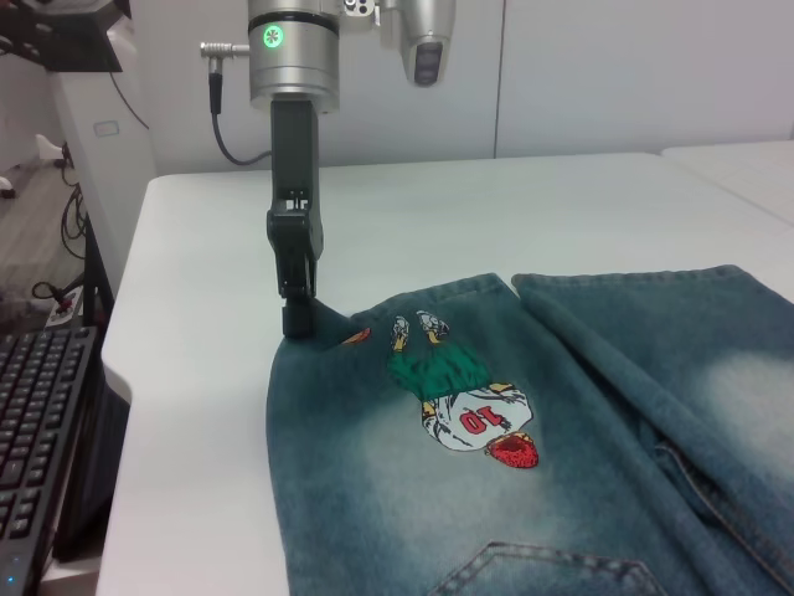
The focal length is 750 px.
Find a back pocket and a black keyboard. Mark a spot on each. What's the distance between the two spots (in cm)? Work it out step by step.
Back pocket: pixel (505, 570), depth ≈ 32.3 cm
Black keyboard: pixel (42, 365), depth ≈ 78.1 cm
Offset in the image plane ≈ 41.8 cm
Depth offset = 78.1 − 32.3 = 45.8 cm
Distance = √(offset in the image plane² + depth offset²) = √(41.8² + 45.8²) = 62.0 cm
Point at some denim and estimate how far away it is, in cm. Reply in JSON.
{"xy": [575, 435], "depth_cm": 41.5}
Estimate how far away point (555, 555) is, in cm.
33.1
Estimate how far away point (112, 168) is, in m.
1.427
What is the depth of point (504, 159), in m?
0.892
